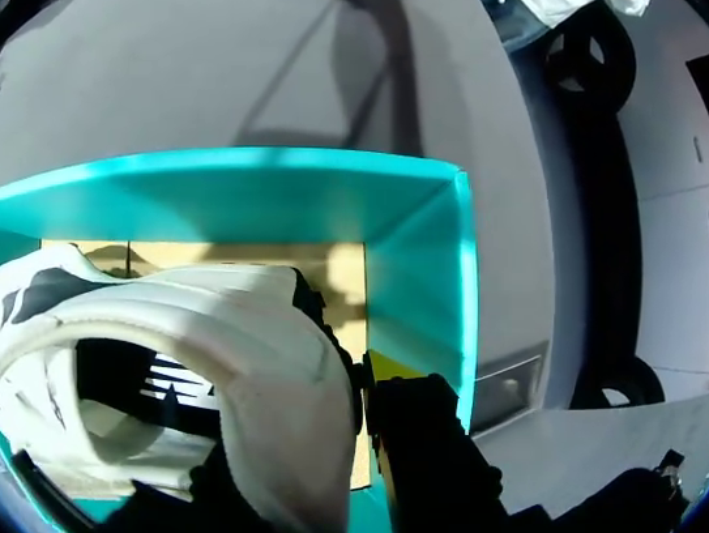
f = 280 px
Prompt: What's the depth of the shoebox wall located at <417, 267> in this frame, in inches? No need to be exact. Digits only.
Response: 6

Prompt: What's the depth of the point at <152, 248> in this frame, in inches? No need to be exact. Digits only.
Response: 8

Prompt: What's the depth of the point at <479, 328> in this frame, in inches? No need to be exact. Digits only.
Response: 11

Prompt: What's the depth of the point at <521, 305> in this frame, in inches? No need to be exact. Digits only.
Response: 12

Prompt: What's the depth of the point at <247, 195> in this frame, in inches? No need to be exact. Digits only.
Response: 5

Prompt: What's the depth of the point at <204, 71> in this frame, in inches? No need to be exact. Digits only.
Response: 8

